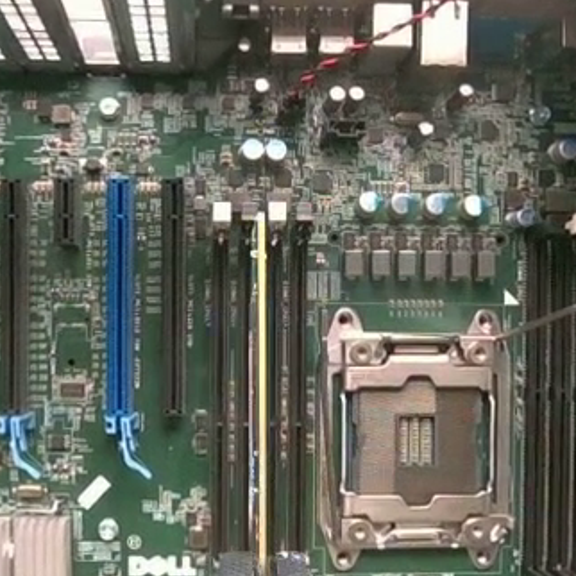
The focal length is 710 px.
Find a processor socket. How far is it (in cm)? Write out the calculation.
Location: (415, 426)
Endpoints: (416, 335), (416, 548)
Apparent size = 548 - 335 = 213 px
Physical size ≈ 8.4 cm
Depth = focal length * physical size / apparent size = 710 * 8.4 / 213 = 28.0 cm
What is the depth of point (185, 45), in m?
0.251
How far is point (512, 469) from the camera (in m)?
0.282
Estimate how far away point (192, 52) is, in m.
0.259
